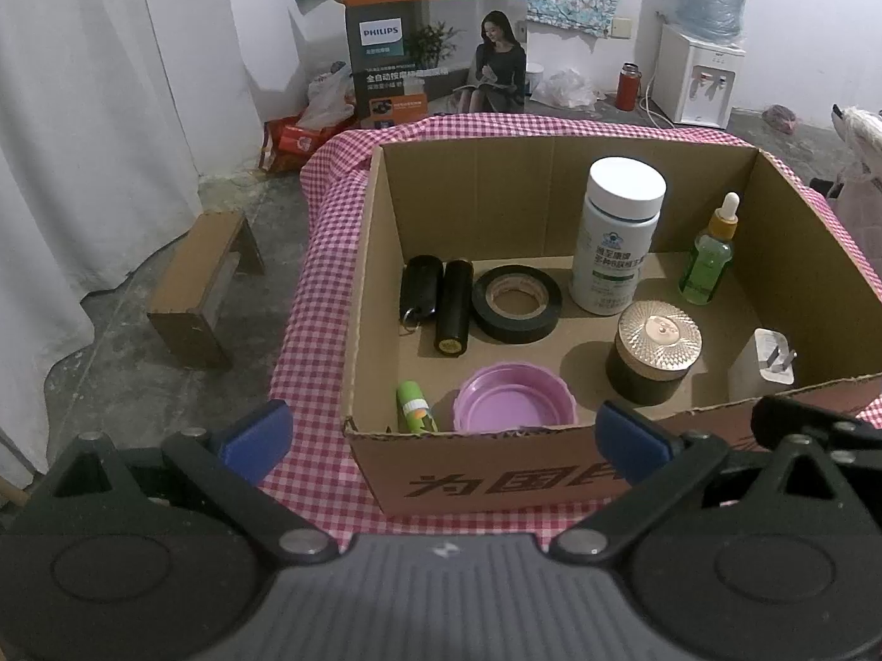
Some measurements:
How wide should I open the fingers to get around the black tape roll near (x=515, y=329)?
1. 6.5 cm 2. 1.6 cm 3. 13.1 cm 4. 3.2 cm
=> 1
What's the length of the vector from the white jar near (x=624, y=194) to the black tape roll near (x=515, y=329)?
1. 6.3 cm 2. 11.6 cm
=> 2
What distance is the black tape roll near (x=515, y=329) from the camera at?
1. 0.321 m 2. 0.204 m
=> 1
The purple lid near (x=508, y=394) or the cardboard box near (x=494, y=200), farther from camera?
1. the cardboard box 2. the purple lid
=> 1
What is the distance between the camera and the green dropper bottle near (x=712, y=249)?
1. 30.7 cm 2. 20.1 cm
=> 1
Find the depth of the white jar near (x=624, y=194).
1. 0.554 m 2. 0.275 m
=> 2
